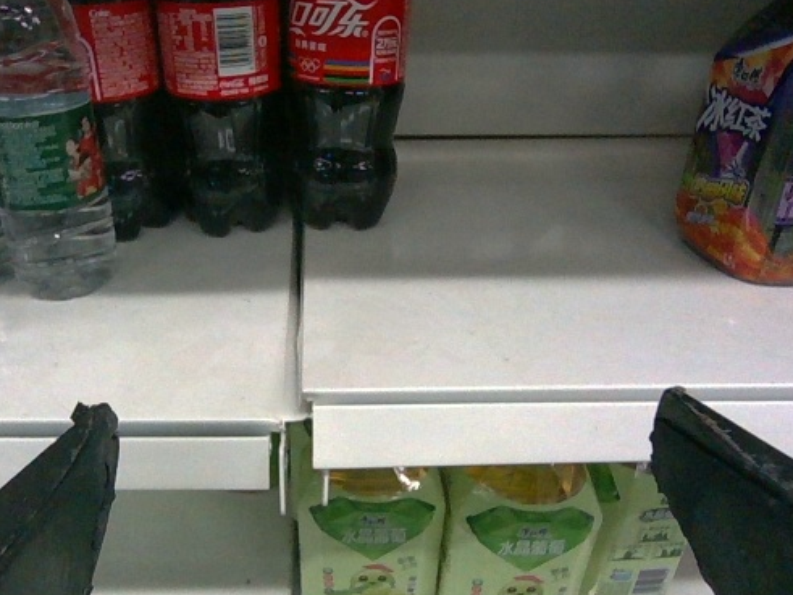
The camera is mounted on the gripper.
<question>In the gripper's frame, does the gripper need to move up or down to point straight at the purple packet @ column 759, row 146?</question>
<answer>The gripper should go down.</answer>
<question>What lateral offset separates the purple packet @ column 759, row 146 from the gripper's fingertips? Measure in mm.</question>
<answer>That's 234mm to the right.</answer>
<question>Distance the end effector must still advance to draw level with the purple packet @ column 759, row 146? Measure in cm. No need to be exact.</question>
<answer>The purple packet @ column 759, row 146 is 28cm ahead.</answer>
